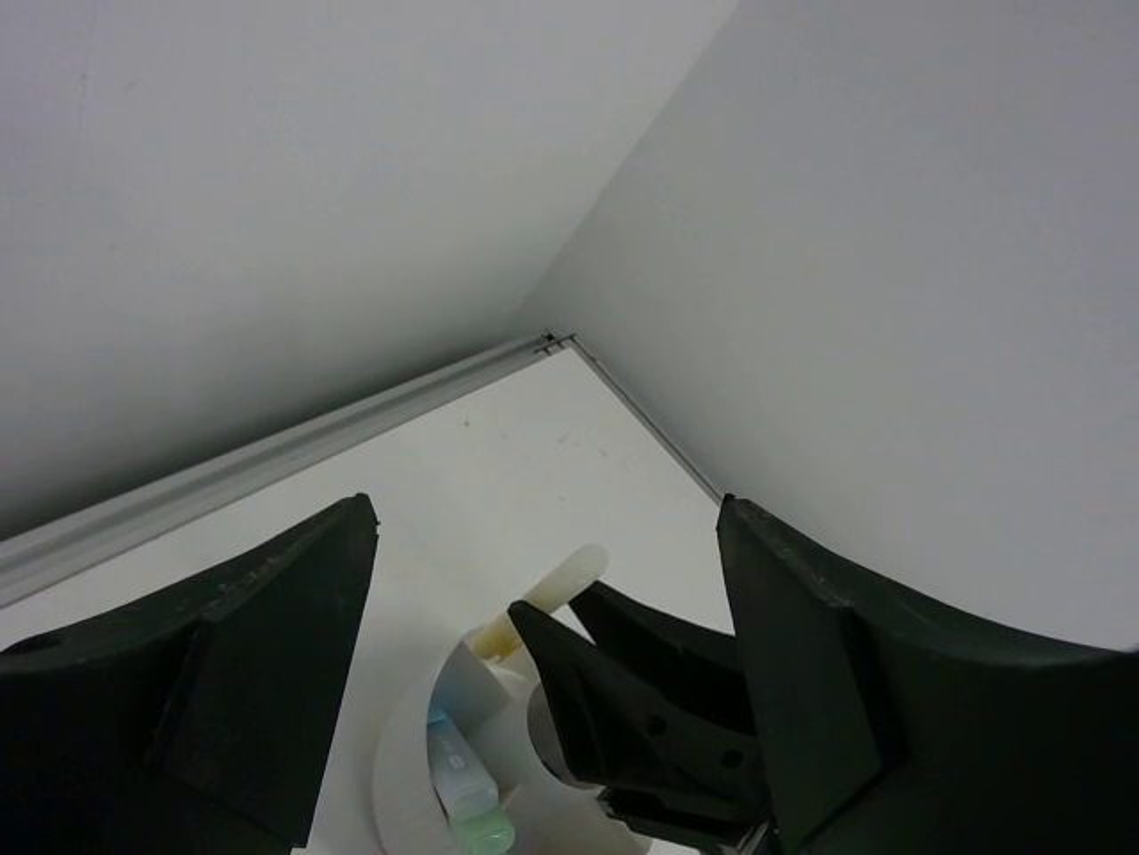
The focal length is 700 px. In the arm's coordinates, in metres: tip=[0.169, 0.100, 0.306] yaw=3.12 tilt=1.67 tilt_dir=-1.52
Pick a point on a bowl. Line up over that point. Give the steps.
Bowl: pixel (401, 768)
Where the gripper would land: below the image
Gap right in the image ≈ 0.069 m
Gap up in the image ≈ 0.039 m
Image right, in the arm's axes = (cos(yaw), sin(yaw)) = (cos(3.12), sin(3.12)) = (-1.000, 0.022)
Image up, in the arm's axes = (-sin(yaw), cos(yaw)) = (-0.022, -1.000)
Move = gap right × image right + gap up × image up = 0.069 × (-1.000, 0.022) + 0.039 × (-0.022, -1.000) = (-0.070, -0.037) m
Goal = tip + move = (0.169, 0.100) + (-0.070, -0.037) = (0.099, 0.063) m
Distance to move = √((-0.070)² + (-0.037)²) = 0.079 m
Lined up already (within 0.02 m)? 0.079 ≥ 0.02, so no
